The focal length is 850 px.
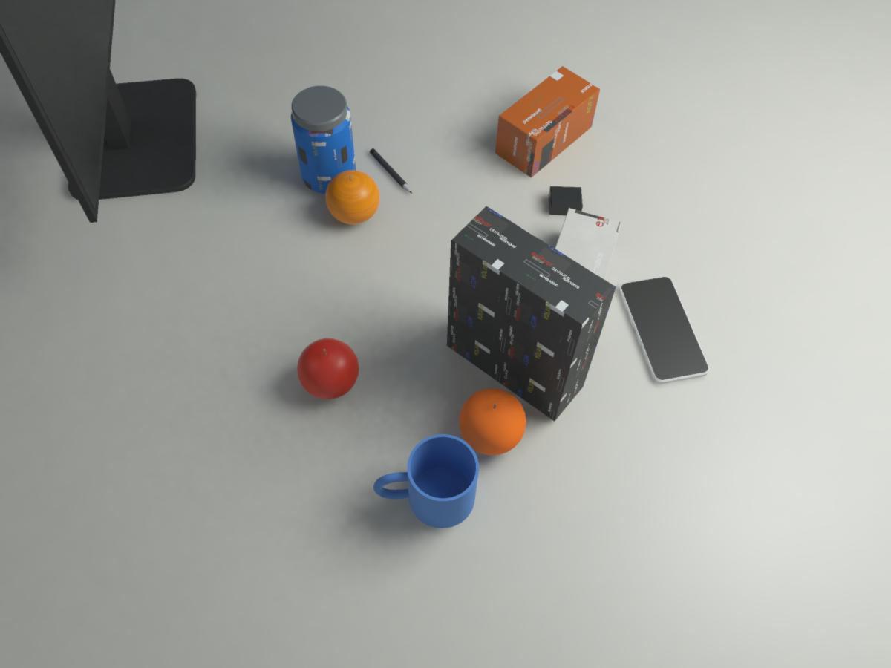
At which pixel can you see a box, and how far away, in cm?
[523, 311], 87.0 cm

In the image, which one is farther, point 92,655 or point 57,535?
point 57,535

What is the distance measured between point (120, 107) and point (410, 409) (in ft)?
1.959

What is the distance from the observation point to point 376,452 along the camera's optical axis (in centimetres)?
97.1

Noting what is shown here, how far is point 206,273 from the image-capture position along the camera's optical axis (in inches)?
43.21

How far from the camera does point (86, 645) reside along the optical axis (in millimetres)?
855

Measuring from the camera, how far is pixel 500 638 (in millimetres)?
865

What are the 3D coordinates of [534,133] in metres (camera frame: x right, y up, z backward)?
(0.118, 0.267, -1.137)

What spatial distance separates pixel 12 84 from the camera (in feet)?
4.174

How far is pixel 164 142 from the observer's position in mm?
1203

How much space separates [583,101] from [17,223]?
2.558 ft

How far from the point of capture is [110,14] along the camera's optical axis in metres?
1.139

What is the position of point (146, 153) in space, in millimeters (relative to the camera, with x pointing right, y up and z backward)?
(-418, 253, -1192)

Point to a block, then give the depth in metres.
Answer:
(564, 200), 1.145 metres

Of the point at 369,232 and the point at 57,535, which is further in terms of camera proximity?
the point at 369,232

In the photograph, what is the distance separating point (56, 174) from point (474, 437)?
2.325ft

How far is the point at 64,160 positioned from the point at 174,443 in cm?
32.9

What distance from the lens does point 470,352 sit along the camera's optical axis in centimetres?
101.5

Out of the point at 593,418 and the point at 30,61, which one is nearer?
the point at 30,61
